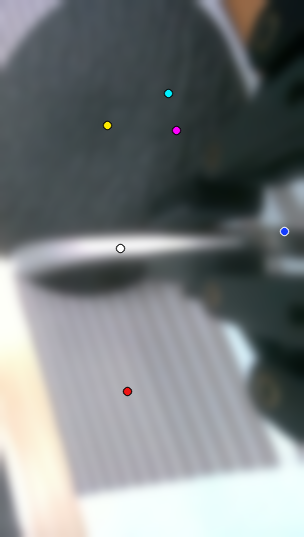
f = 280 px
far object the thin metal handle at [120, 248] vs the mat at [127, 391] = mat
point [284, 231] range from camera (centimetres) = 8.4
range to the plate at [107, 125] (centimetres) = 18.9
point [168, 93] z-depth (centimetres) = 17.2
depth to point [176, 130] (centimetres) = 16.8
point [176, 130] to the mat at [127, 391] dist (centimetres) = 17.5
